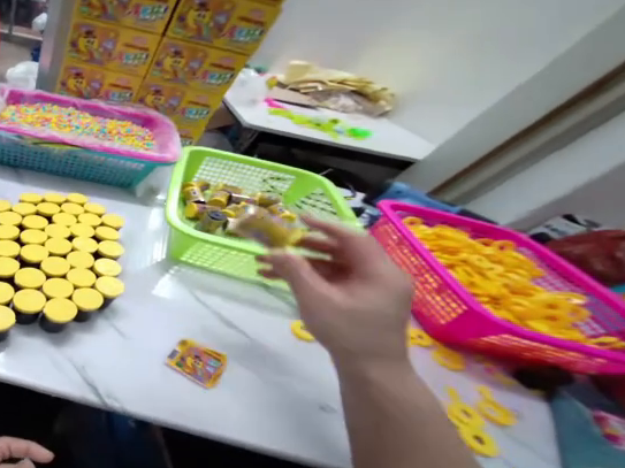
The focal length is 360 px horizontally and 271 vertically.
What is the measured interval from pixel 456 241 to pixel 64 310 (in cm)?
72.3

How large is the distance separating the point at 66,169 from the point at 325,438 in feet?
1.786

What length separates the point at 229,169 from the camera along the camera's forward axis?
76.0cm

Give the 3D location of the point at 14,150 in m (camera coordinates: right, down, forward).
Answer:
(-0.392, -0.183, 0.437)

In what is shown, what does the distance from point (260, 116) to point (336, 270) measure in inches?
46.97

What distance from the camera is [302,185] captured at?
0.767m

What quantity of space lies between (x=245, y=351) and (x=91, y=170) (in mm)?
405

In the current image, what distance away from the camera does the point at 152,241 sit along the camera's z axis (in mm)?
490

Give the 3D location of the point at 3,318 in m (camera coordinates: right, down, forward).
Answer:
(-0.226, 0.098, 0.232)

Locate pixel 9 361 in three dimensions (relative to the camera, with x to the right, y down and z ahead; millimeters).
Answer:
(-233, 156, 245)

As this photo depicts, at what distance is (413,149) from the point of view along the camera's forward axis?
179.2 cm

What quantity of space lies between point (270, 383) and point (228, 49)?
2.276 feet

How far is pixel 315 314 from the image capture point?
1.002 feet

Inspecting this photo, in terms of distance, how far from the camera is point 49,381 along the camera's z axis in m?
0.258

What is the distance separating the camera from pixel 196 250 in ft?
1.554

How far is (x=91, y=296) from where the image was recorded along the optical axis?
0.308 m

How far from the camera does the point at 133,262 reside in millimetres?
439
